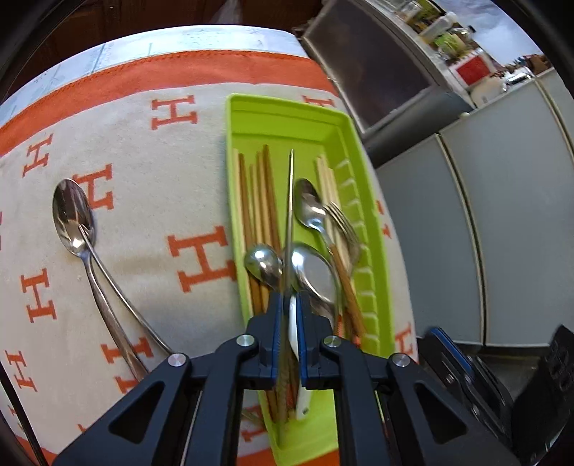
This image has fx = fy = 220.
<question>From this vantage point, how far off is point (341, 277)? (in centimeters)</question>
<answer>18.1</answer>
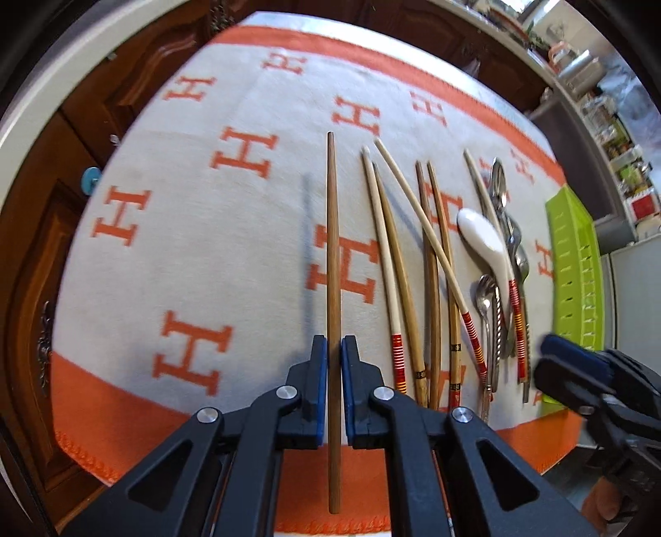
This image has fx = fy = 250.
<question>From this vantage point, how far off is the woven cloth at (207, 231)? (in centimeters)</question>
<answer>15.2</answer>
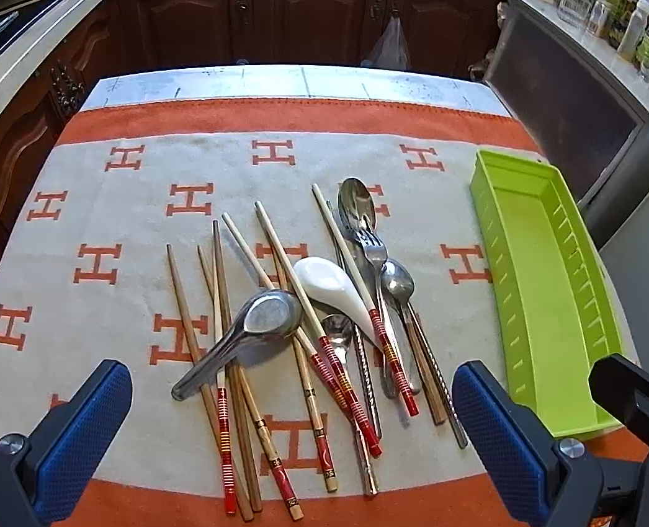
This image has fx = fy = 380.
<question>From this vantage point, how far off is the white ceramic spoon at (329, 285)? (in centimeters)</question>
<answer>30.5</answer>
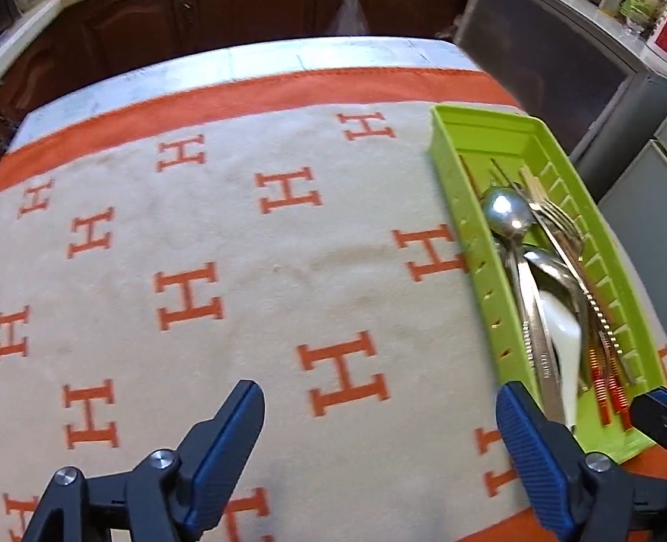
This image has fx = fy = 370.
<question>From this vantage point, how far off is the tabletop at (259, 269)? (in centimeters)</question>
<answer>24.8</answer>
